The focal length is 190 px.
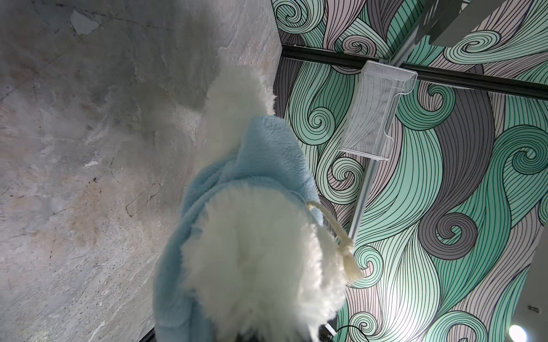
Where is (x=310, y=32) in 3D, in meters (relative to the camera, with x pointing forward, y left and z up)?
(0.638, -0.137, 0.448)

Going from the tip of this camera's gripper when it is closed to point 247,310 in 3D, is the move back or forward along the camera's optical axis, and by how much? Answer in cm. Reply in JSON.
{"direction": "back", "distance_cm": 2.6}

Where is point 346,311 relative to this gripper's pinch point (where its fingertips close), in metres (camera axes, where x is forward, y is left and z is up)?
(0.637, -0.295, -0.430)

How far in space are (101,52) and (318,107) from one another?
67.2 cm

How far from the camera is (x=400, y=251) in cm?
69.1

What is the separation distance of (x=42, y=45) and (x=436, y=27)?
1.730 ft

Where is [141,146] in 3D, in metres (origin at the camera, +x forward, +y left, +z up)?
(0.238, 0.159, 0.034)

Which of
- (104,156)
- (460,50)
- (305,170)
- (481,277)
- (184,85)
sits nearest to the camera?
(305,170)

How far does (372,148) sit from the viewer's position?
63.0 cm

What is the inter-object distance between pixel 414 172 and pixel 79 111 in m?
0.848

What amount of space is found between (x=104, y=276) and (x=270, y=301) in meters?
0.267

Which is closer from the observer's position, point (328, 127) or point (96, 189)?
point (96, 189)

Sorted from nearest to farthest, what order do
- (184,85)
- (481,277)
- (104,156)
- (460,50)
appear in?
(104,156), (184,85), (460,50), (481,277)

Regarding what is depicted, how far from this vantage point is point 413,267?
2.241 ft

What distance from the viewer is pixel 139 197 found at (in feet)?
0.834

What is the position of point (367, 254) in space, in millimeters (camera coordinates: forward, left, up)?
(713, -361, -274)

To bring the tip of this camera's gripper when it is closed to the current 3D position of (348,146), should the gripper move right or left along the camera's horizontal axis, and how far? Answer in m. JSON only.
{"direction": "right", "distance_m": 0.261}

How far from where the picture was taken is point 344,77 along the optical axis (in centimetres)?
71.4

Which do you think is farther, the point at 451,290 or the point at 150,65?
the point at 451,290

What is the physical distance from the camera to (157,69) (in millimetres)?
233

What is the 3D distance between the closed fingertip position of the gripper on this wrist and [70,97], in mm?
213

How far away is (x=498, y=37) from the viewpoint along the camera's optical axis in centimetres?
48.0

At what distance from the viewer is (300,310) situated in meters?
0.069

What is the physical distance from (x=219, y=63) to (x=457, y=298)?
989mm

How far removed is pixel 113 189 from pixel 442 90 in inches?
36.48

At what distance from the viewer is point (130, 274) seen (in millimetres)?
272

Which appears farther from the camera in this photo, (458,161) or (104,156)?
(458,161)
